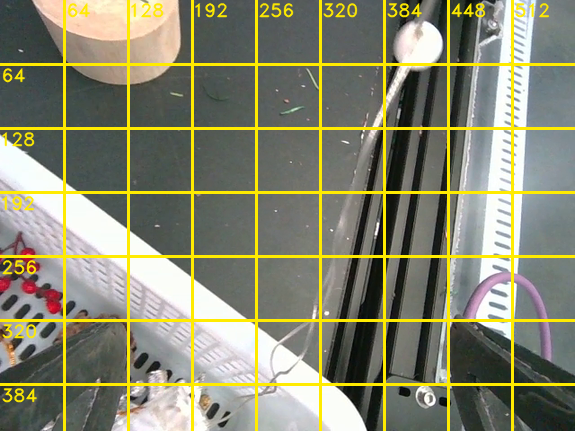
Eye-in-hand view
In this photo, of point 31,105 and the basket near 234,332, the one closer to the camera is the basket near 234,332.
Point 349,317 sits 27.8 centimeters from the camera.
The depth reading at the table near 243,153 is 28.5 centimeters.
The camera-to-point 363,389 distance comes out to 26.2 centimeters.
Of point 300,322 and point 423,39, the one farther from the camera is point 423,39.
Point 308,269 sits 27.6 centimeters from the camera.
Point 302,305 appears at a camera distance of 26.8 centimeters.
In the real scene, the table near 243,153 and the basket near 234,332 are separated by 16.8 centimeters, point to point.
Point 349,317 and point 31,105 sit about 28.5 centimeters from each other.
